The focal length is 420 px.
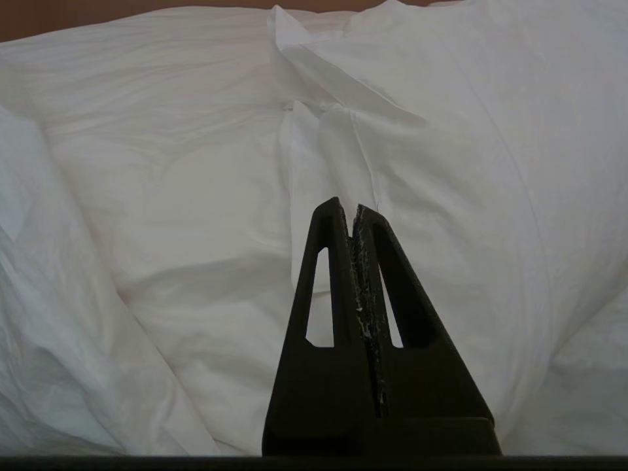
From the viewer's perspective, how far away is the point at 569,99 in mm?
349

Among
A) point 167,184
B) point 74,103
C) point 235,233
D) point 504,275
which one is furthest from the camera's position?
point 74,103

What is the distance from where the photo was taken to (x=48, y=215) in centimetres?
31.3

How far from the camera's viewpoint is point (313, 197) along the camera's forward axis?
0.356 m

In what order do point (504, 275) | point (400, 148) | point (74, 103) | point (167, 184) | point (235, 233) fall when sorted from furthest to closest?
point (74, 103), point (167, 184), point (235, 233), point (400, 148), point (504, 275)

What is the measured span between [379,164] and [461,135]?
0.064 metres

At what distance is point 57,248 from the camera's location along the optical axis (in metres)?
0.308

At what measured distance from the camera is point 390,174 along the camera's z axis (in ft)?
1.041

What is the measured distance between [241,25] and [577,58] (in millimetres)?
1052

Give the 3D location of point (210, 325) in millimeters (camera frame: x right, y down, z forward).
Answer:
(-82, 72, 339)

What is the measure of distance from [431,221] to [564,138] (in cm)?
13.5

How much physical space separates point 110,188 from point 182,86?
1.003 ft

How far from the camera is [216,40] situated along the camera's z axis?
3.275ft

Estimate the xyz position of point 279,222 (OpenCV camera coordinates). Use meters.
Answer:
(-0.029, -0.011, 0.354)

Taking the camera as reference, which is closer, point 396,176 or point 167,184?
point 396,176

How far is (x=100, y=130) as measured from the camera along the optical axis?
18.64 inches

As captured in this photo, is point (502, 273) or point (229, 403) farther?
point (229, 403)

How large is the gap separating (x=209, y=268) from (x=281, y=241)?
6.2 cm

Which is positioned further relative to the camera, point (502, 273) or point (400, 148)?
point (400, 148)

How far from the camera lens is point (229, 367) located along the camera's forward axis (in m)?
0.331

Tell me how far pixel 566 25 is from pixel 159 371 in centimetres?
48.6

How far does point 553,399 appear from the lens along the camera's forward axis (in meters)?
0.365

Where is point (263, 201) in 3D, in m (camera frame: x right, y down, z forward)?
(-0.044, -0.029, 0.370)
